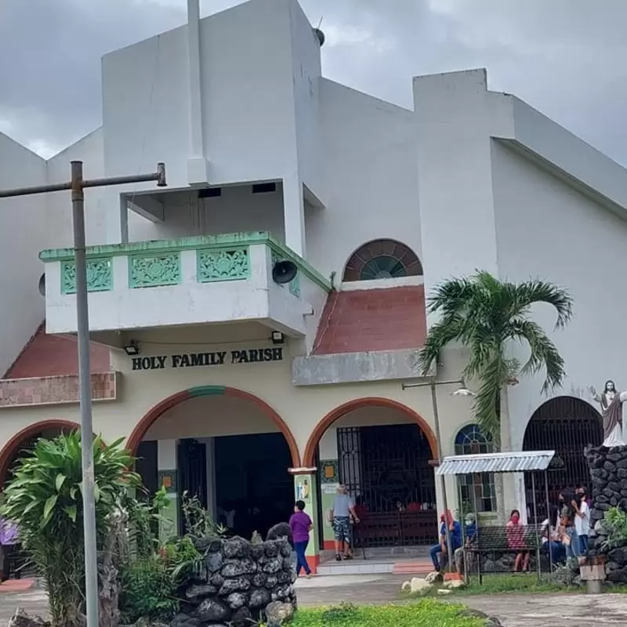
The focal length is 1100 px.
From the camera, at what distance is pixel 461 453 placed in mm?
18641

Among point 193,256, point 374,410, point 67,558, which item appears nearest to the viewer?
point 67,558

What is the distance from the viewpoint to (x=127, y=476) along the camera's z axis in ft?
35.7

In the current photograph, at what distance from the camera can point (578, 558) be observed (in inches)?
558

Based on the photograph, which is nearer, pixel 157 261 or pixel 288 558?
pixel 288 558

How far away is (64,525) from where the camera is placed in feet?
34.0

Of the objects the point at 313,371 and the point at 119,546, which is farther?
the point at 313,371

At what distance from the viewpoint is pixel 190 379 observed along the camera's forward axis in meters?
19.7

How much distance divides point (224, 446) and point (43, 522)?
14029 mm

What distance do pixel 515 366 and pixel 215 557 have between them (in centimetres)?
814

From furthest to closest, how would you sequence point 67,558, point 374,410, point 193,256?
point 374,410 → point 193,256 → point 67,558

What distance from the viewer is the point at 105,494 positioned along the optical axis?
10438mm

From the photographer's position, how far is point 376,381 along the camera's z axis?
1892cm

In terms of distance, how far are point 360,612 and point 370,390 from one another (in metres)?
7.99

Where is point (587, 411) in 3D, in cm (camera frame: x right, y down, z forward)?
(484, 174, 1945)

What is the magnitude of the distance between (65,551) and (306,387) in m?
9.18

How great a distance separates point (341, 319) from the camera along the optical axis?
20.2 meters

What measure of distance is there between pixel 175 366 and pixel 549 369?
21.7ft

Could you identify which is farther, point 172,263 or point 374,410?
point 374,410

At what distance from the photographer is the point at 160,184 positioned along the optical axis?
9.71 metres

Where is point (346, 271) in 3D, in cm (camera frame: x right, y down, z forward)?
(64, -81, 2133)

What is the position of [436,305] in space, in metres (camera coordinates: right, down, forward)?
(1.99, -0.13, 17.75)

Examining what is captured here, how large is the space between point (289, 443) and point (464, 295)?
13.9 ft
